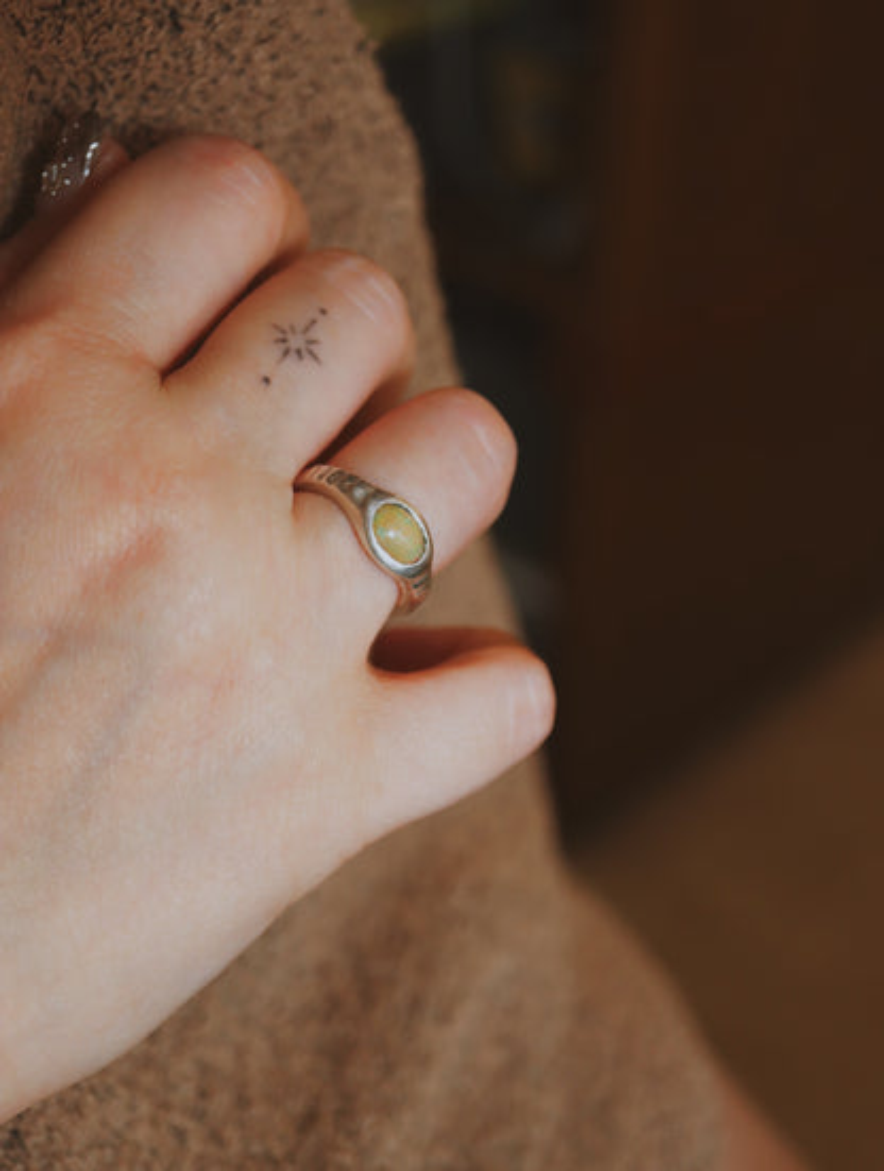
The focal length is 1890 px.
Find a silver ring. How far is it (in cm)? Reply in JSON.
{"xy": [379, 528], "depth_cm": 22.2}
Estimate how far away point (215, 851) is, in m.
0.221
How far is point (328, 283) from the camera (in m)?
0.228
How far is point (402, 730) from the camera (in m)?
0.232
